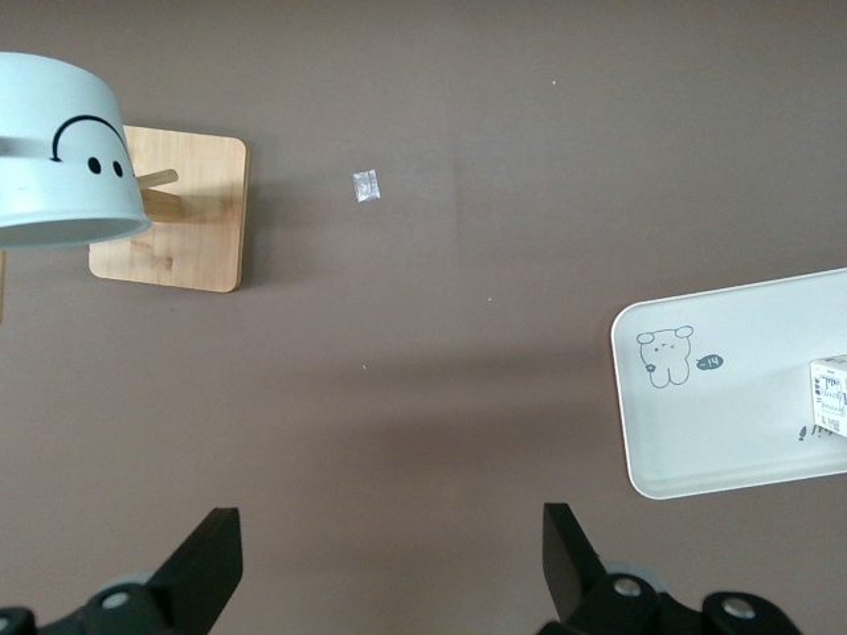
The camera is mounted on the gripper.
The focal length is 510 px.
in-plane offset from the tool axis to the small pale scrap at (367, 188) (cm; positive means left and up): (5.3, 16.9)
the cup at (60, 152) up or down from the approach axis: up
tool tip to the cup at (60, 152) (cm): 25.5
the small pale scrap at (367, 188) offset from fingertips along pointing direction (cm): 38.2
